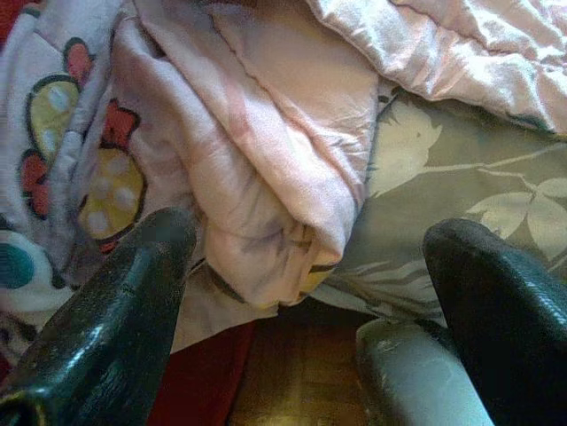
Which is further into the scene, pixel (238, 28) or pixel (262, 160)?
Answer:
pixel (238, 28)
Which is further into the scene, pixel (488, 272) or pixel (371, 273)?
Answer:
pixel (371, 273)
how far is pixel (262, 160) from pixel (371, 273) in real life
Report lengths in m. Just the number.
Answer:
0.153
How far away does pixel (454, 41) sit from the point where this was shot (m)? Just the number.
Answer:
0.233
